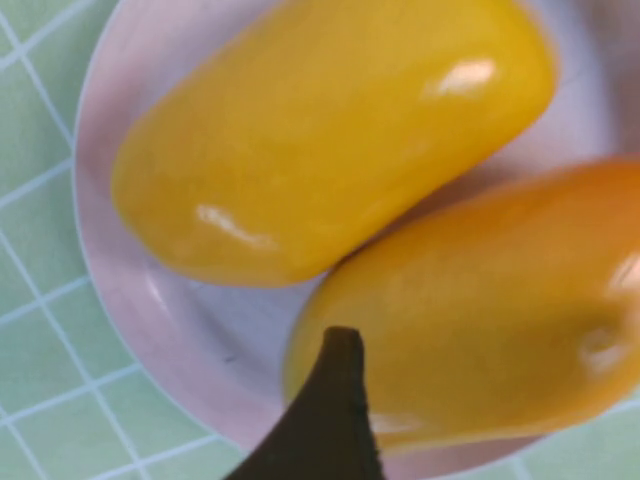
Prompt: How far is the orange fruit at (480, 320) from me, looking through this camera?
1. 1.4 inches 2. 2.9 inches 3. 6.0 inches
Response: 3. 6.0 inches

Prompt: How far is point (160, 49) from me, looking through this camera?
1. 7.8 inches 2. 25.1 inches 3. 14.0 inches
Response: 1. 7.8 inches

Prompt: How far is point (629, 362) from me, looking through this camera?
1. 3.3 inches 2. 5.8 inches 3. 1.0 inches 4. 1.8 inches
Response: 2. 5.8 inches

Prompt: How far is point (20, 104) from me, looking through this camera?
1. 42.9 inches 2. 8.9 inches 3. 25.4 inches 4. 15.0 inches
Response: 2. 8.9 inches

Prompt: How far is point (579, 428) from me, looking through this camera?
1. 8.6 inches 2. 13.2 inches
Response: 1. 8.6 inches

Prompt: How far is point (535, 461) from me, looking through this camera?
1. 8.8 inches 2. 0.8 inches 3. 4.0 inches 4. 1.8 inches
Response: 1. 8.8 inches

